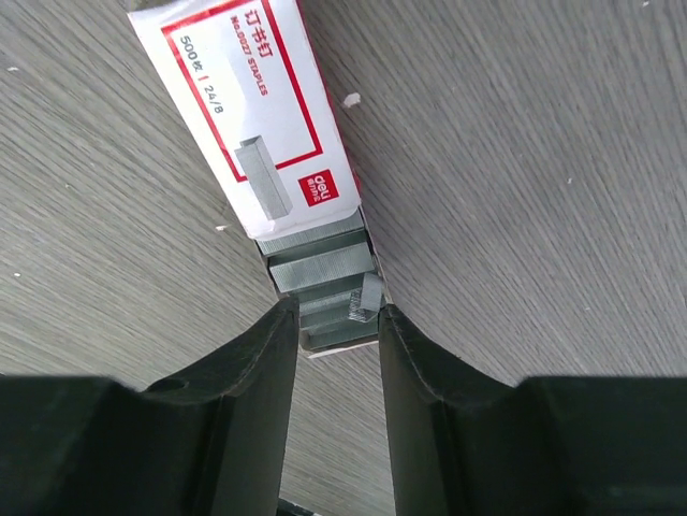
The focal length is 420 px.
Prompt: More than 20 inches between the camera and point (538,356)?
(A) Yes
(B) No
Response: (B)

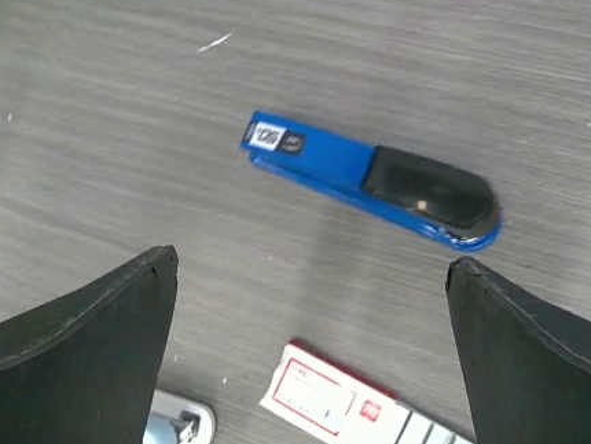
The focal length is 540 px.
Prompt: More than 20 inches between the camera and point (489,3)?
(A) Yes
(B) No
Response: (B)

